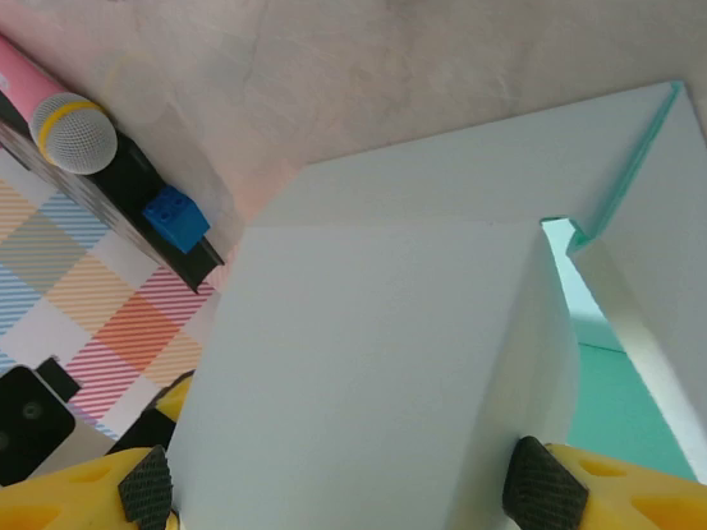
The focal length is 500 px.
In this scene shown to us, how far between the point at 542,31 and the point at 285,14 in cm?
7.9

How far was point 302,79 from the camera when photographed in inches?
6.76

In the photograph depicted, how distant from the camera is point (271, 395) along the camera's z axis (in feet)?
0.360

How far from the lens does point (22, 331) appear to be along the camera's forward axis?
66.8cm

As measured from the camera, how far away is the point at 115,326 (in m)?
0.719

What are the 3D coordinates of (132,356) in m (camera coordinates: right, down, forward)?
(-0.328, 0.136, 0.725)

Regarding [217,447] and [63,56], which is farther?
[63,56]

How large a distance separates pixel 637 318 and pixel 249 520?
85mm

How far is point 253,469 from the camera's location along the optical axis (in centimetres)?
10.4

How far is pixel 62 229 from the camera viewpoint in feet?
2.289

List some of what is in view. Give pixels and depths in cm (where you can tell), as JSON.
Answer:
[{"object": "small blue cube", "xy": [177, 215], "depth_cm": 39.2}, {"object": "pink microphone", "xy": [21, 83], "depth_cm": 34.4}, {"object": "box", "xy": [621, 415]}]

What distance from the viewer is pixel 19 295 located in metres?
0.670

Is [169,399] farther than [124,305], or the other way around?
[124,305]

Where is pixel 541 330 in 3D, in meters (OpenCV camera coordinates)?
(0.034, 0.012, 0.092)

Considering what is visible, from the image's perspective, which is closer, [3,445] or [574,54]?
[574,54]

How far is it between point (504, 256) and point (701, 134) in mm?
49

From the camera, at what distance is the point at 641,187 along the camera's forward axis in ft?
0.287

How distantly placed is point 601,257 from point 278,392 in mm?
69
